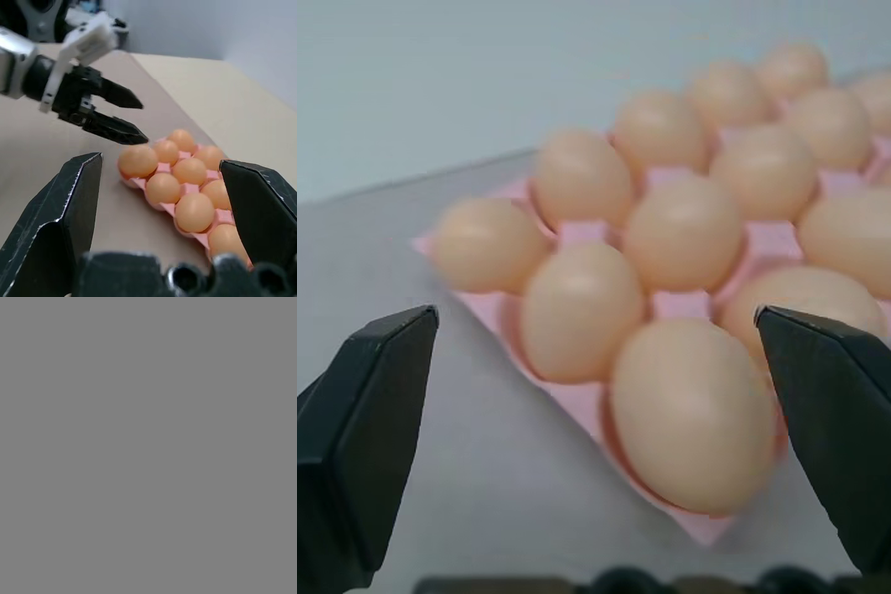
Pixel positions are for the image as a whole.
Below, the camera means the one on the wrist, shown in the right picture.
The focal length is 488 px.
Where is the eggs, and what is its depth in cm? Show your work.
Pixel: (692, 412)
Opposite edges: (648, 325), (739, 507)
Span in the image = √((739 - 648)² + (507 - 325)²) = 203 px
Real span ≈ 5.1 cm
Distance from the camera = focal length × real span / span in the image = 488 × 5.1 / 203 = 12.3 cm
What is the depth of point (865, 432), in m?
0.07
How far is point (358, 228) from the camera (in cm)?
23.0
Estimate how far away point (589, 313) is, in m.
0.14
